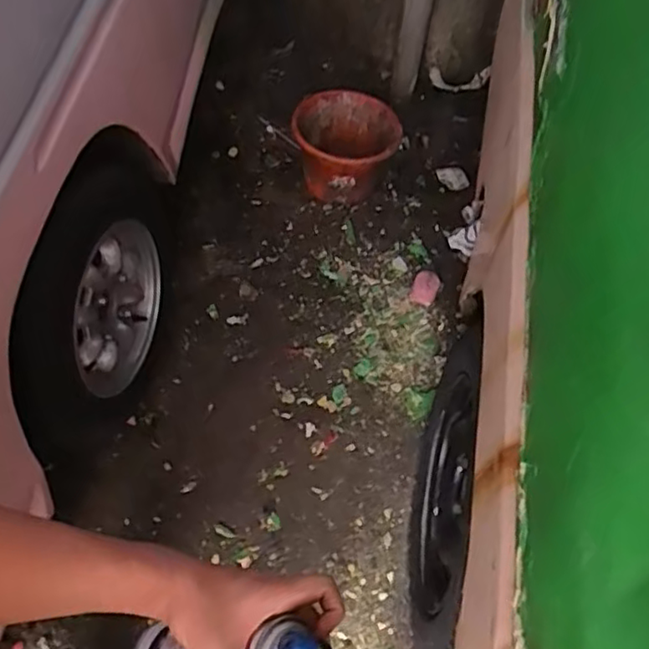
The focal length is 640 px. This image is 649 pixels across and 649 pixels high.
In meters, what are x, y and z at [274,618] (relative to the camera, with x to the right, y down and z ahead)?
(-0.035, 0.208, 0.450)

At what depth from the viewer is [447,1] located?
1.674 m

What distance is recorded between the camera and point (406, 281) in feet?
5.092

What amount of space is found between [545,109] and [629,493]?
1.491 feet

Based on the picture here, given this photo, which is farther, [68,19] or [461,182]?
[461,182]

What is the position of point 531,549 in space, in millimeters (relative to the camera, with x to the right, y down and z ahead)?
(163, 177, 502)

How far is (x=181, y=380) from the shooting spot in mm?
1399

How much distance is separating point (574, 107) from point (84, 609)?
583 mm

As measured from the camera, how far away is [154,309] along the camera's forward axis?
1.305 meters

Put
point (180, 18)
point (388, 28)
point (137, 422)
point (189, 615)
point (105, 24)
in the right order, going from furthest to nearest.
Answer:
point (388, 28) > point (137, 422) > point (180, 18) > point (105, 24) > point (189, 615)

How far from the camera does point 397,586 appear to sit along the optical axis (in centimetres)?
121.1

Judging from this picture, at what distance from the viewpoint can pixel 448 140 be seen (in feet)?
5.769

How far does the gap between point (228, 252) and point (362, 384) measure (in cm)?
47.1

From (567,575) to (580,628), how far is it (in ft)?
0.130

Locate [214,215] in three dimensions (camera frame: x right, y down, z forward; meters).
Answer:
(-0.278, -0.276, 1.608)

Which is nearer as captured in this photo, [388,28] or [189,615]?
[189,615]

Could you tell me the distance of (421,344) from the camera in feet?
4.827

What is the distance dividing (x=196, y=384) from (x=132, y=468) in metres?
0.221

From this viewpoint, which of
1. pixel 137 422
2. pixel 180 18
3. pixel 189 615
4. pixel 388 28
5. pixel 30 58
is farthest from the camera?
pixel 388 28

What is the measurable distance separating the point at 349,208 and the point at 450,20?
603 millimetres

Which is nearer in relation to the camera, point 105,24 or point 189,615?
point 189,615

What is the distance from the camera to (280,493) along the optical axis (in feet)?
4.251

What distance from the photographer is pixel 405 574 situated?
4.010ft
